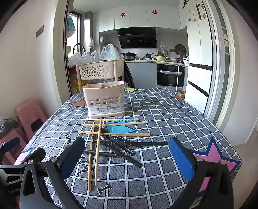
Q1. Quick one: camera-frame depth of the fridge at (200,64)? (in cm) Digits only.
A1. 83.6

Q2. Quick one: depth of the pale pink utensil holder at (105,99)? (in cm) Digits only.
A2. 35.1

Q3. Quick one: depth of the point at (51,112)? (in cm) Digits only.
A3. 85.6

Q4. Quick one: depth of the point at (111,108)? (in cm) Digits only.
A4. 37.3

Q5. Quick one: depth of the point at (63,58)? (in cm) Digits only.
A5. 66.0

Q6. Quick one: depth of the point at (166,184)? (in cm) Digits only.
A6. 14.5

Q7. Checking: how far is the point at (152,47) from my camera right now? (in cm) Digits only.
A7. 196.6

